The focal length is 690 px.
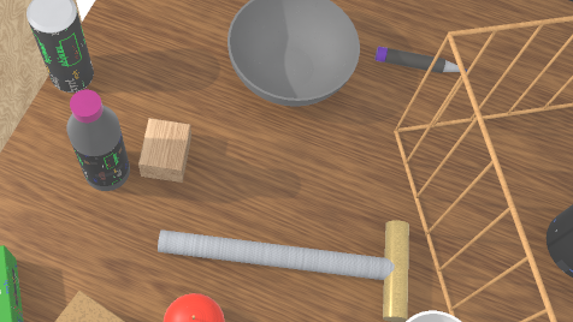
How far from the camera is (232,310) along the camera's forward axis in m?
0.750

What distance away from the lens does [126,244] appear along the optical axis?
768mm

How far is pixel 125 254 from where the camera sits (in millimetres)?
763

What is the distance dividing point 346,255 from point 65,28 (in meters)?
0.392

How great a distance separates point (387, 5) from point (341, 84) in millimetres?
192

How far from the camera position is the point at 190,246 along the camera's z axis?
29.53 inches

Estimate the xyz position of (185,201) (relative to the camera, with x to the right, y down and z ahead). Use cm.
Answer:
(-11.7, 4.7, 79.7)

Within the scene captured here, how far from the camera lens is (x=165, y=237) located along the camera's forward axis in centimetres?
75.0

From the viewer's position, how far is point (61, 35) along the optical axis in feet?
2.402

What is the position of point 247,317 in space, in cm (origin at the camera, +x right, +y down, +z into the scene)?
(-4.3, 17.2, 74.8)

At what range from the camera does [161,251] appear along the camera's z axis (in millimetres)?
754

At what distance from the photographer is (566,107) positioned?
2.967 ft

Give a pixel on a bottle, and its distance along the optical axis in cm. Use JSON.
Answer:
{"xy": [98, 142], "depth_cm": 68.6}
